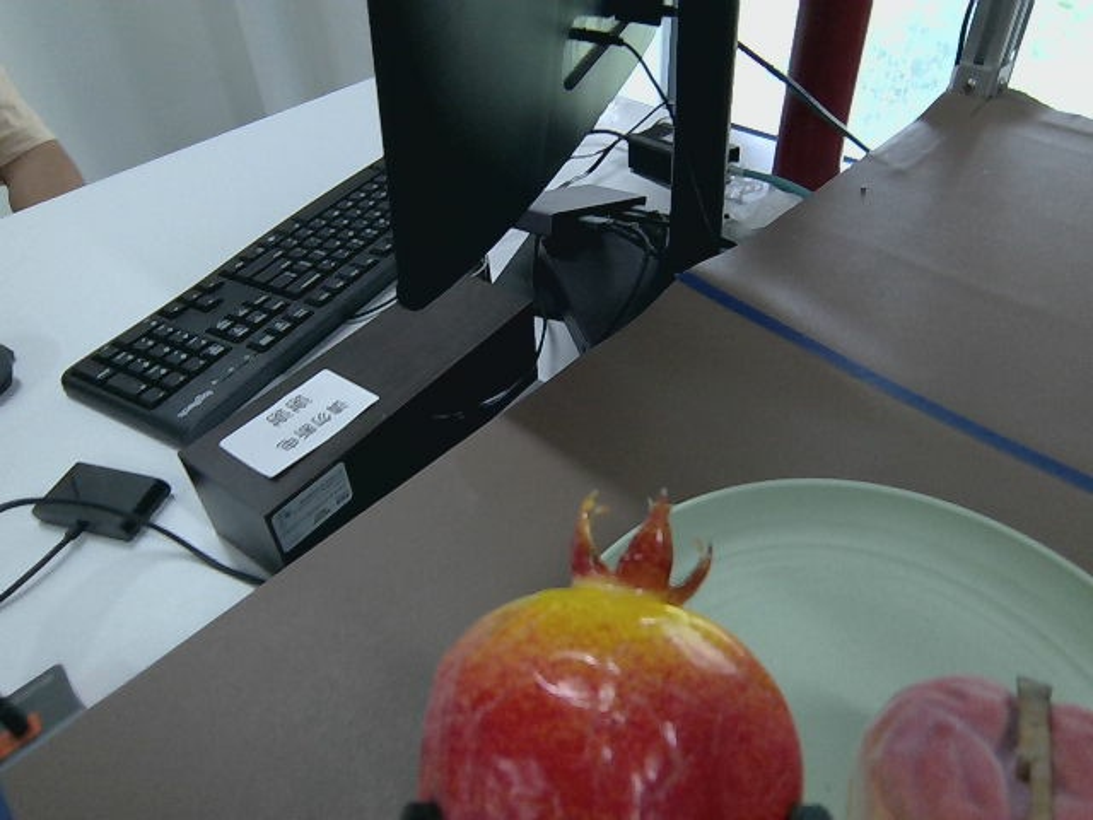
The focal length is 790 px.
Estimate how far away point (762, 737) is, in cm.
14.0
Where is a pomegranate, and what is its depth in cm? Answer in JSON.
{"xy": [593, 699], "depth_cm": 13.2}
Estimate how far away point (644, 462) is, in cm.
37.7
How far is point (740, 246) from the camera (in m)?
0.510
